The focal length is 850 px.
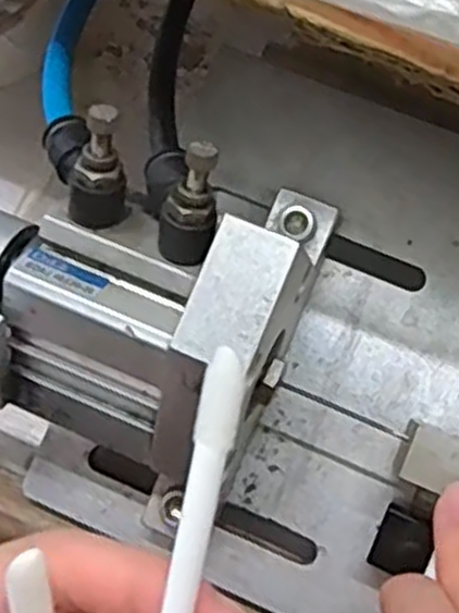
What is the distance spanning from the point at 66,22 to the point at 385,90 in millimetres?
110

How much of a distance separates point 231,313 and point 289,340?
0.068 meters

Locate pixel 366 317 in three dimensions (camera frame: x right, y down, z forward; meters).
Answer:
(0.043, 0.003, 0.269)

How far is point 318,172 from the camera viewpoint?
27.5 centimetres

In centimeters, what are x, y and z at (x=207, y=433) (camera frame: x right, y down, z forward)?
(-0.4, 2.3, 15.8)

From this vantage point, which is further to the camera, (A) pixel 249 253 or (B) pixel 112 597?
(A) pixel 249 253

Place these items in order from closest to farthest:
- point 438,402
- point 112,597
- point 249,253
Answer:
point 112,597, point 249,253, point 438,402

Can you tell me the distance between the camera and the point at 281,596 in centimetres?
26.5

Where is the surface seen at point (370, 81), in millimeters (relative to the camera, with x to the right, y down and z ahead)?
(50, -80, 293)

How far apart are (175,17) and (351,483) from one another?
16.0 centimetres

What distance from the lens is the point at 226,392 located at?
0.156 m

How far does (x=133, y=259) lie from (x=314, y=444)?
8.9 centimetres

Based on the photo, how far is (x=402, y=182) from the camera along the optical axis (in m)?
0.269

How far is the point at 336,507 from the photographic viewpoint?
0.875ft

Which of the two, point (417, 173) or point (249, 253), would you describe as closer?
point (249, 253)

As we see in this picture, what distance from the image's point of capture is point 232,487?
0.271 metres

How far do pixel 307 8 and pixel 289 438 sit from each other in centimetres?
13.4

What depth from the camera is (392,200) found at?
26.9 centimetres

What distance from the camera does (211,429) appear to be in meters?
0.158

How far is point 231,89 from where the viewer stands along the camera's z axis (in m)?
0.281

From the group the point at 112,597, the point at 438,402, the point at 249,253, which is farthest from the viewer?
the point at 438,402

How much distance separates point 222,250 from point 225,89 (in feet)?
0.306
